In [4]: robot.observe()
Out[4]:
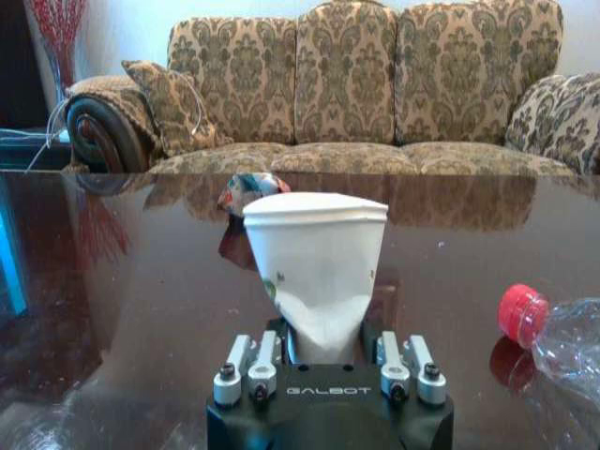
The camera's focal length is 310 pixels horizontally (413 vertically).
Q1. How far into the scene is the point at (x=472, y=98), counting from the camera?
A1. ~1.46 m

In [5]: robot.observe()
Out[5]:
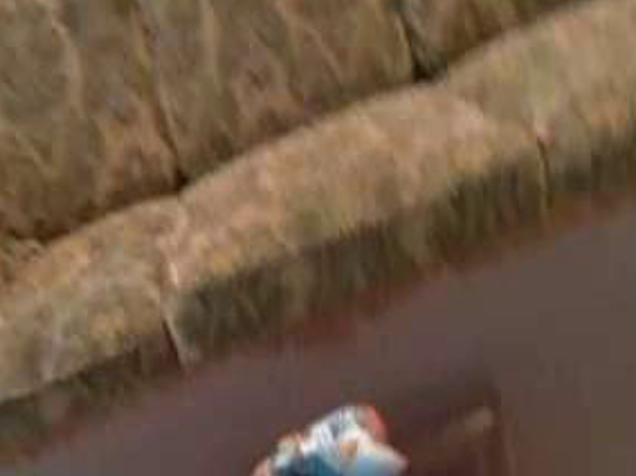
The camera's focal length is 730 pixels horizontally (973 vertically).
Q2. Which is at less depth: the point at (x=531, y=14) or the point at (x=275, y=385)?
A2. The point at (x=275, y=385)

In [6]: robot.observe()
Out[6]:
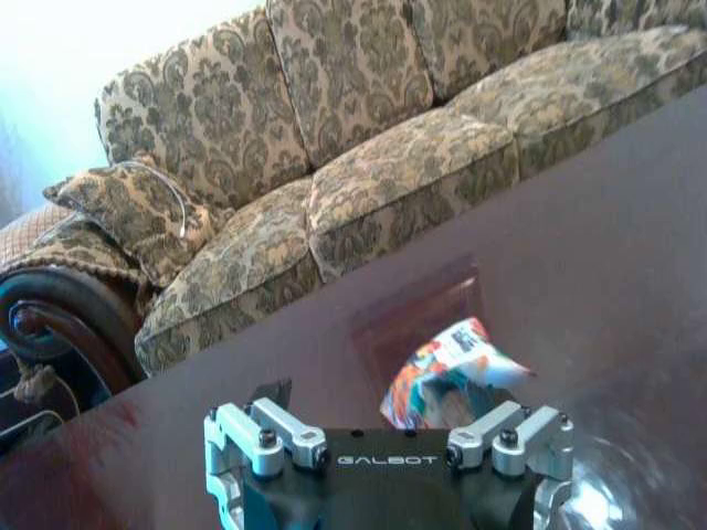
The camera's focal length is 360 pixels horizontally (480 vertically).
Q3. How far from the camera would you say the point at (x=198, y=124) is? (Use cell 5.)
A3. ~1.55 m

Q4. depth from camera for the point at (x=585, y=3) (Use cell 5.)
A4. ~1.57 m

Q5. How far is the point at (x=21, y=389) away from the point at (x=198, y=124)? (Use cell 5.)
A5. ~0.66 m

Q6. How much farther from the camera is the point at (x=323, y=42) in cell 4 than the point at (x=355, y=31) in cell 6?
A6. 0.25 m

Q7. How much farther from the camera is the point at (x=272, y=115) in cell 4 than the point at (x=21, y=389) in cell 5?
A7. 0.61 m

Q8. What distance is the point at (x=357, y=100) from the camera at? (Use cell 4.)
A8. ~1.56 m

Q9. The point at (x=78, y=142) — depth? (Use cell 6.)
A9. ~1.62 m

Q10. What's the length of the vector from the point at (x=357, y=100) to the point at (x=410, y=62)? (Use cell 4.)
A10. ~0.29 m

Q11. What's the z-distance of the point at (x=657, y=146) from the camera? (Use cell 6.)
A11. ~0.46 m

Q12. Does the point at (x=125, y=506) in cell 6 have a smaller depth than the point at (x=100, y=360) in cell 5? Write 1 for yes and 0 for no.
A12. 1

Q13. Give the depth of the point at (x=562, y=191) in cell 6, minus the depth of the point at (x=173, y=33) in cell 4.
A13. -1.20 m

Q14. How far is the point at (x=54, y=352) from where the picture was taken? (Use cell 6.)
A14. ~0.99 m

